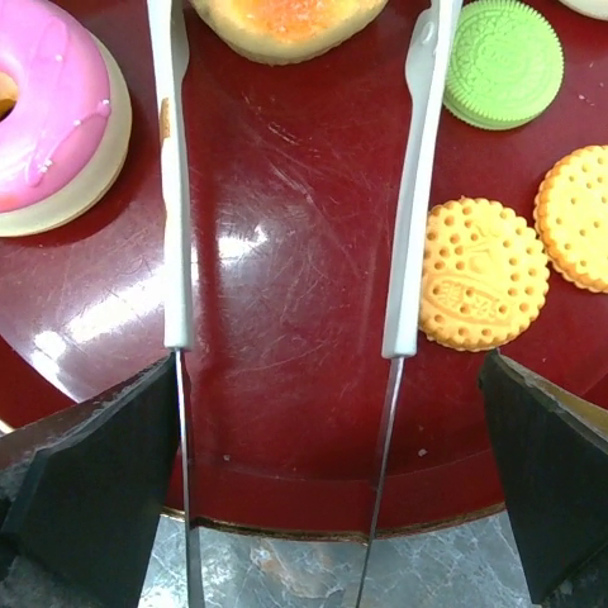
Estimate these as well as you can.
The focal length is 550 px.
Question: Would the green macaron located at (508,63) survive a crop that discards everything to the right of the gripper?
Answer: no

Question: Seen from the wrist camera, if the arm fetches the green macaron located at (508,63) and brings it back to the gripper's starting point, is the trip back a move to the left?
Answer: yes

